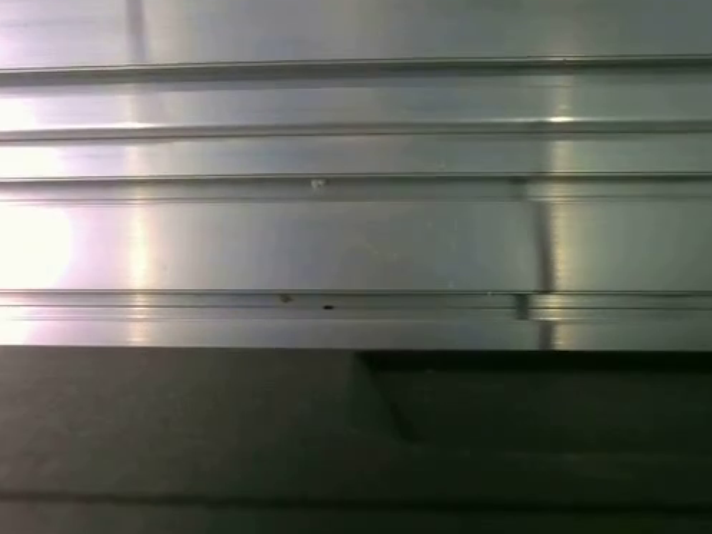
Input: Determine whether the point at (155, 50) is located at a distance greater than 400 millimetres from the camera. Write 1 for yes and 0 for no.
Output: 0
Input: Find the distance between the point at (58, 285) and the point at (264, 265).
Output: 8.0 centimetres
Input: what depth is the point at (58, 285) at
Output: 21.2 centimetres
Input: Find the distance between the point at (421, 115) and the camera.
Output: 20.3 centimetres
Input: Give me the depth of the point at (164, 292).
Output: 21.4 centimetres
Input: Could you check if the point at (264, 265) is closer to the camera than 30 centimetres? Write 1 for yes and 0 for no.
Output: 1
